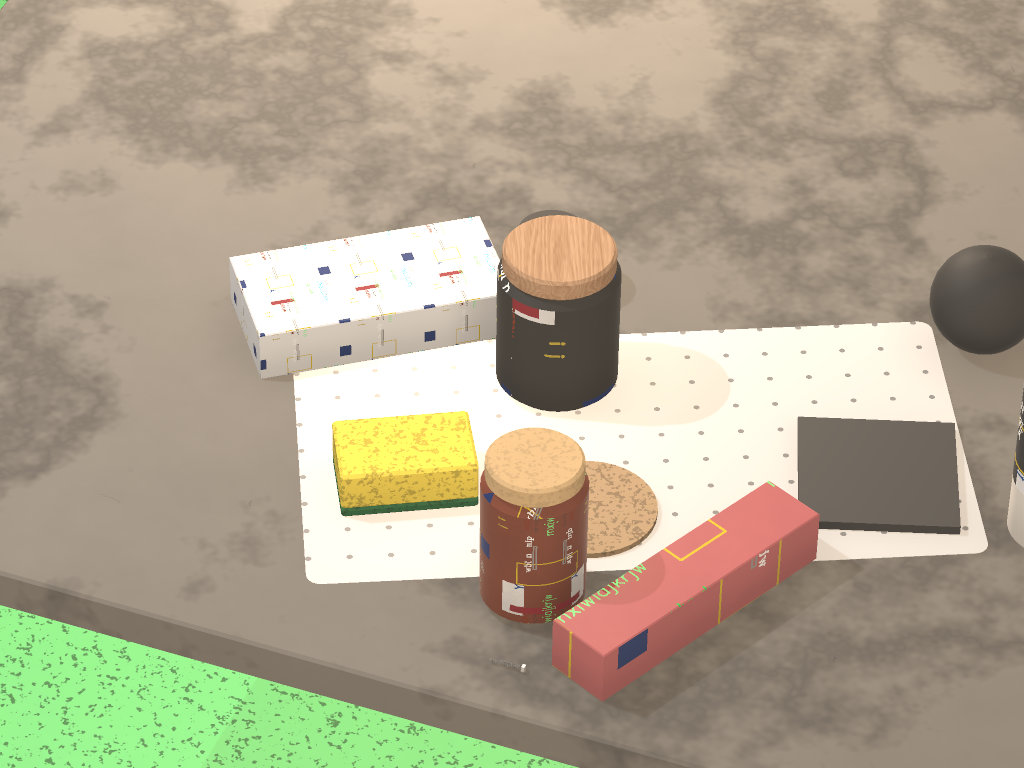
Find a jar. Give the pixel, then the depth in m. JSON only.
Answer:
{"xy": [558, 313], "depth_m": 2.505}

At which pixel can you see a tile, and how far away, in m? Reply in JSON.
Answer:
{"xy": [879, 474], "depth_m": 2.511}

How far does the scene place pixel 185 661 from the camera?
3.535 metres

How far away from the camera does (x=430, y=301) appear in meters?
2.593

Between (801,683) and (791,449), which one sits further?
(791,449)

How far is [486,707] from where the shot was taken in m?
2.355

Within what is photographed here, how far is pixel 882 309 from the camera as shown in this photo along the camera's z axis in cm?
265.1

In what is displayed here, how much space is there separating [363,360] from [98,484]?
0.206 meters

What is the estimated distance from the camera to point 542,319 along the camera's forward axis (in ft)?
8.234

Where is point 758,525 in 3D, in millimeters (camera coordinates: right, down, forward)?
(151, 87, 2424)

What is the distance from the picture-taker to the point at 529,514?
234.7 centimetres

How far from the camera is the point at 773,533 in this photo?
241.9 cm

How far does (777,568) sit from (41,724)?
3.955ft

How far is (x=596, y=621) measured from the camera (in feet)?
7.730

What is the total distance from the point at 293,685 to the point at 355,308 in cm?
29.7

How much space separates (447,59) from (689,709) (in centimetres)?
68.7

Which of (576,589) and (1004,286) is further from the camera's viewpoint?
(1004,286)

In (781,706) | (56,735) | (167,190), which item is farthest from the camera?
(56,735)

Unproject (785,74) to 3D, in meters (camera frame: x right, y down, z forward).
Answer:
(0.198, -0.224, 2.859)
